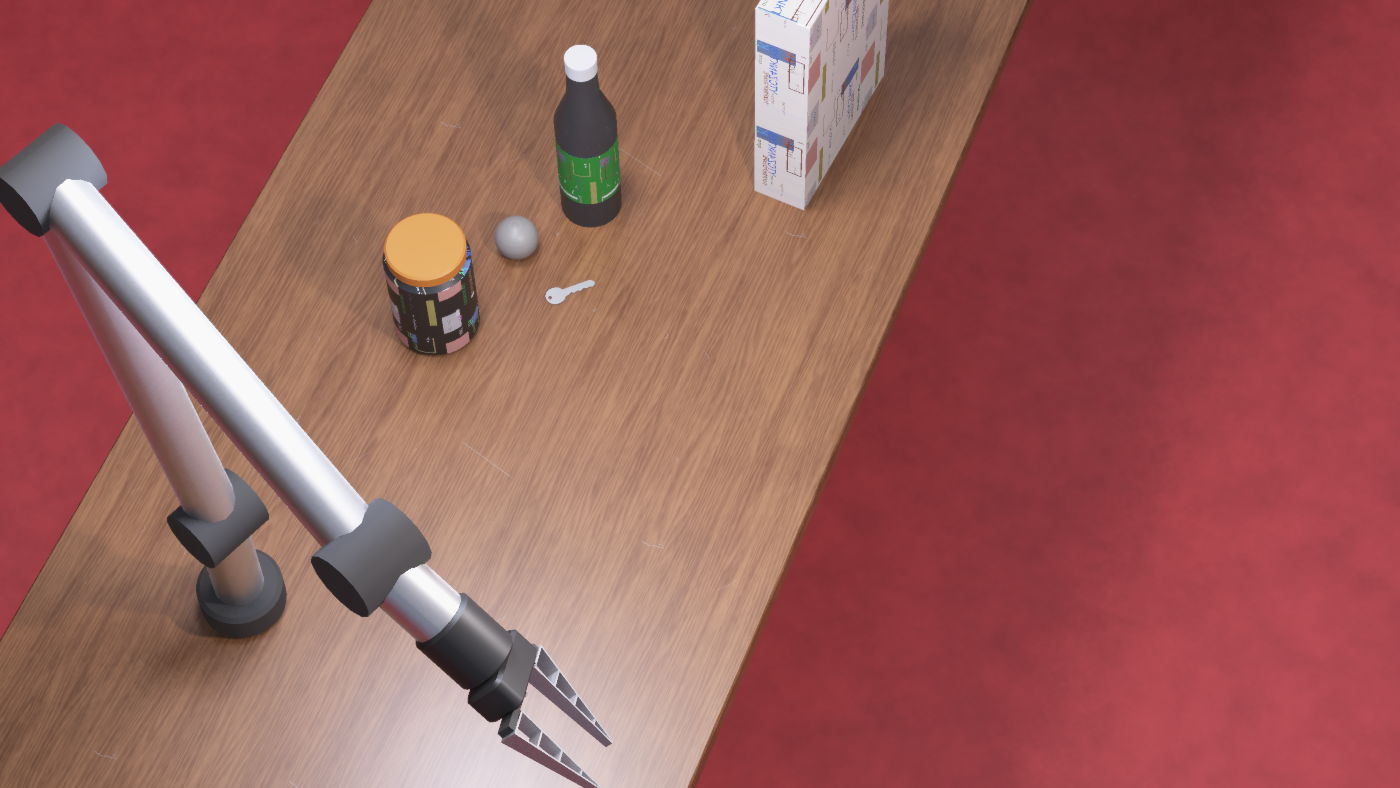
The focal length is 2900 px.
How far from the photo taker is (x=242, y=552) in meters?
2.531

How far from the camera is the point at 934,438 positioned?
11.997ft

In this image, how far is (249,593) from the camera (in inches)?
101.97

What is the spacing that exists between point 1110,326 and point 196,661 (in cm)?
153.4

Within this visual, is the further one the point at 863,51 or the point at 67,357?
the point at 67,357

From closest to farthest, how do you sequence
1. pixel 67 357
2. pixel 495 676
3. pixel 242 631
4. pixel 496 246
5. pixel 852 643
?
1. pixel 495 676
2. pixel 242 631
3. pixel 496 246
4. pixel 852 643
5. pixel 67 357

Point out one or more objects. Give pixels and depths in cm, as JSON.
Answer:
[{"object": "box", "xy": [811, 87], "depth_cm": 270.3}, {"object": "key", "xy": [563, 293], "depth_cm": 281.0}]

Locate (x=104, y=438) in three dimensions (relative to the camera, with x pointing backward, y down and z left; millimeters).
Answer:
(-3672, 56, 754)

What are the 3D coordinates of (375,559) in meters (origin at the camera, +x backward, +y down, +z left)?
(-2.080, 0.119, 0.233)

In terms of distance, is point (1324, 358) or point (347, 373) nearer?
point (347, 373)

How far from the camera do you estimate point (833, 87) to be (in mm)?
2778

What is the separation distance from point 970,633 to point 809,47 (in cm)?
108.5

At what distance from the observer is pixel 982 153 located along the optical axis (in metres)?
3.888

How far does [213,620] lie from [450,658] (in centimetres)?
54.7

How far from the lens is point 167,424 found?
2.379 m

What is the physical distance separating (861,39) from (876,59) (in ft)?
0.293

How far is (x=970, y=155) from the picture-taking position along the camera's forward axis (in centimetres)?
388.6

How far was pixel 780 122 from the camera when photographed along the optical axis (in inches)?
108.59
